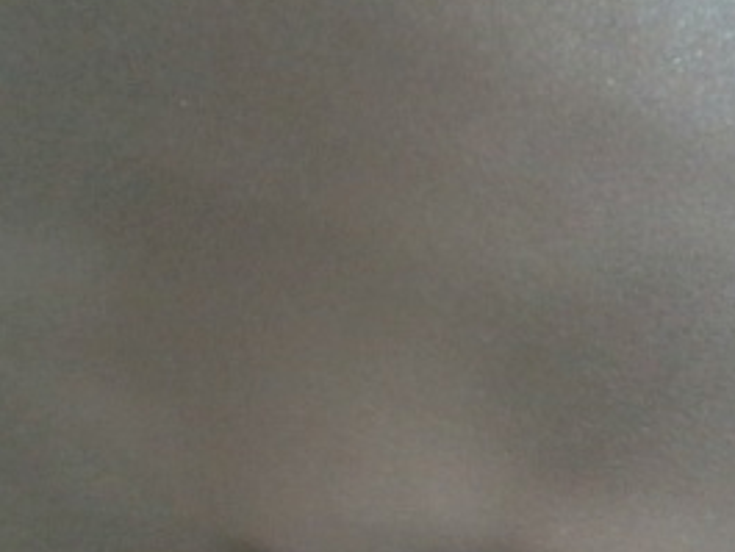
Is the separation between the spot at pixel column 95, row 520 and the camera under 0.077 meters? no
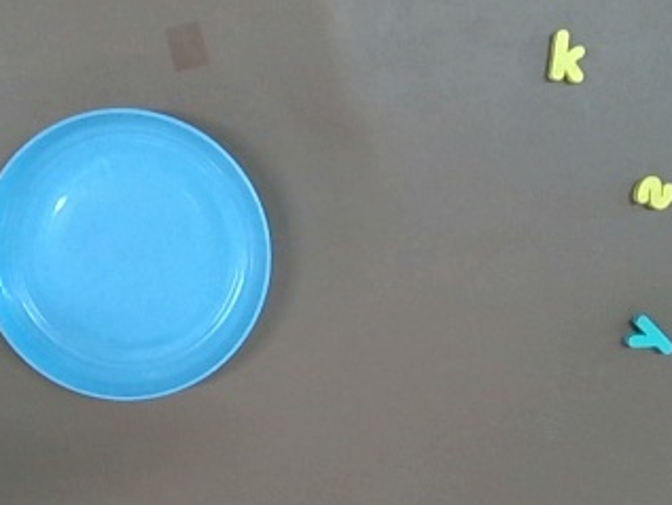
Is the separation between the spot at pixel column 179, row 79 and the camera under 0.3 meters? no
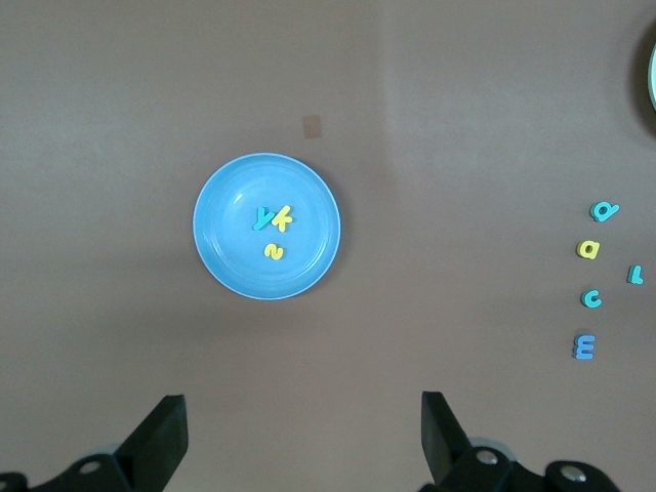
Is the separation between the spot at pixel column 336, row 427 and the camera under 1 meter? yes
